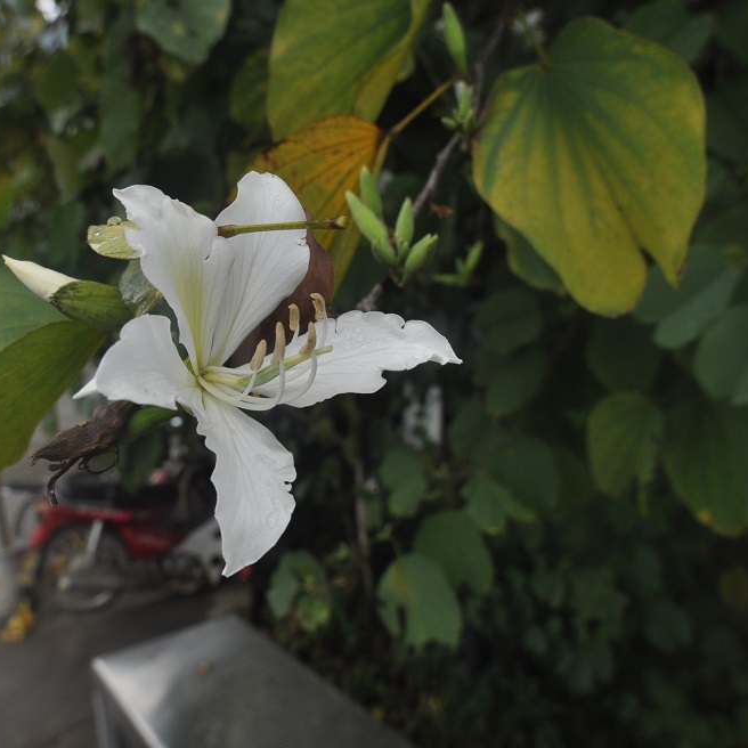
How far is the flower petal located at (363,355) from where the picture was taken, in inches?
About 8.0 inches.
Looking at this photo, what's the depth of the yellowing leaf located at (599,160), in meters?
The depth is 0.281 meters.
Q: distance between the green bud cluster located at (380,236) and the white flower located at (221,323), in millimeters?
They're about 52 millimeters apart.
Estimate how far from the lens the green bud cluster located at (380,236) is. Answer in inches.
Close to 9.2 inches.
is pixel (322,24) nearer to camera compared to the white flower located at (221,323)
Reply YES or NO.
NO
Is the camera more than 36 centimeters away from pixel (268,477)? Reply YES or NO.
NO
